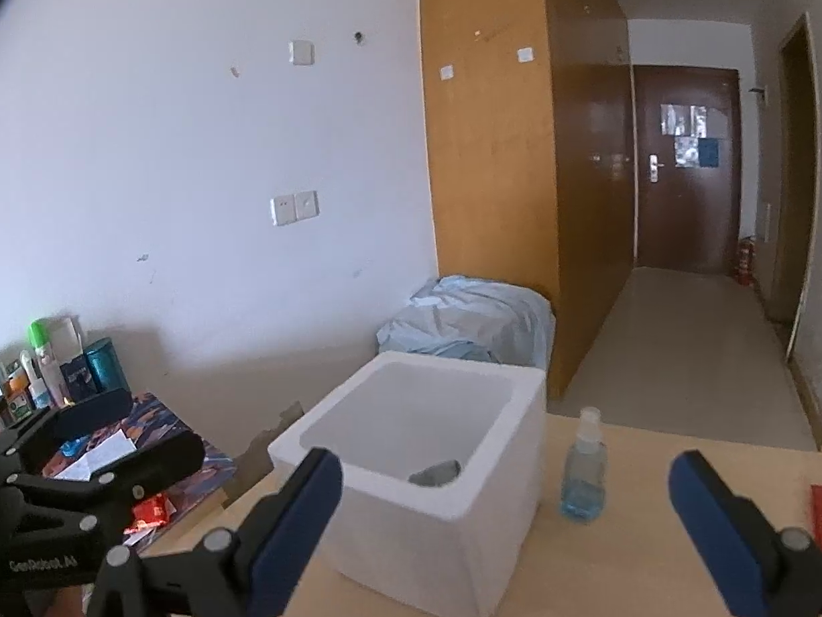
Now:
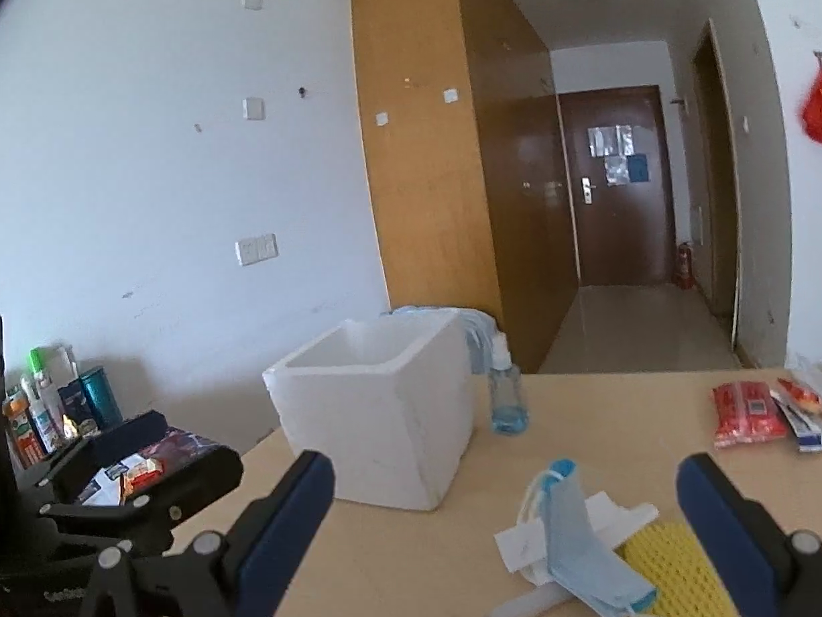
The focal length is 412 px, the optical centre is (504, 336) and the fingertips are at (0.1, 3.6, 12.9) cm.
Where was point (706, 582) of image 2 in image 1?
out of view
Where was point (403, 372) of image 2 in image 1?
[472, 512]
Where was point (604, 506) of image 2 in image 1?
out of view
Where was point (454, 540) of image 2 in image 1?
out of view
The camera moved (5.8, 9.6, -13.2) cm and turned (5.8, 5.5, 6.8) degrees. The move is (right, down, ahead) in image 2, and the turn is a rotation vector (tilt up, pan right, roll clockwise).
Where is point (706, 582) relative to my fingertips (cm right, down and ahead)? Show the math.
Match in image 1: out of view, so can't triangulate
Estimated depth ≈ 23.0 cm
Right of the camera ≈ 14.5 cm
Down from the camera ≈ 17.6 cm
From the fingertips = (right, down, depth) − fingertips = (14.5, 17.6, 23.0) − (0.1, 3.6, 12.9) = (14.4, 14.0, 10.1) cm
Would closing now pinch that exact spot? no
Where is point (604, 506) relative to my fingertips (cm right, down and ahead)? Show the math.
Match in image 1: out of view, so can't triangulate
Estimated depth ≈ 35.1 cm
Right of the camera ≈ 9.3 cm
Down from the camera ≈ 15.8 cm
From the fingertips = (right, down, depth) − fingertips = (9.3, 15.8, 35.1) − (0.1, 3.6, 12.9) = (9.2, 12.2, 22.2) cm
Would closing now pinch that exact spot? no
